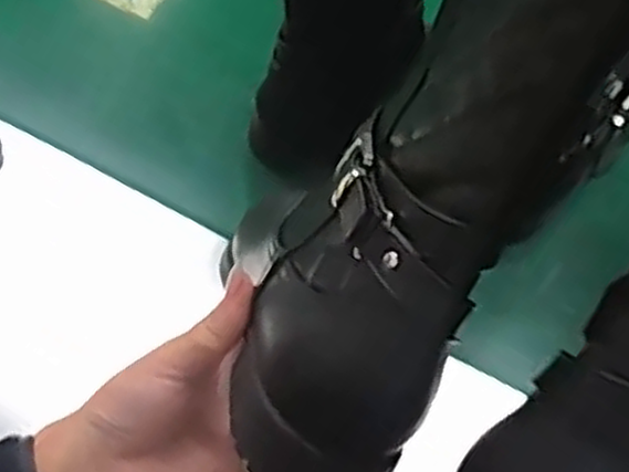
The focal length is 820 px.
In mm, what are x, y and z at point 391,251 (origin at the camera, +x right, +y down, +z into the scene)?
(24, 5, 282)

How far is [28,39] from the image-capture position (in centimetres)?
125.4

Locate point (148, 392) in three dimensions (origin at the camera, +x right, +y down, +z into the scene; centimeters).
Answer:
(-7.5, 7.1, 36.5)

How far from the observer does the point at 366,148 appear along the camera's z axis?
32.0 centimetres

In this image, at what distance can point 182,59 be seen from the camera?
4.517ft

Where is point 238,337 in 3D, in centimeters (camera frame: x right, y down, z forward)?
(-3.5, 4.4, 36.2)

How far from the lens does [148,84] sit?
137.1 cm

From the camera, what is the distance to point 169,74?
54.30 inches

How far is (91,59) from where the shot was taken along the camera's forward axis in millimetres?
1302

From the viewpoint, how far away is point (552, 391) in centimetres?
28.6

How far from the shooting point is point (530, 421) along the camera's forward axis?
0.289 metres

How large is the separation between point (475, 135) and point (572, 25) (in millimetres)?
42

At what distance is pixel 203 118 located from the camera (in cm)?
142.6

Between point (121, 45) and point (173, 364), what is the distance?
3.456ft
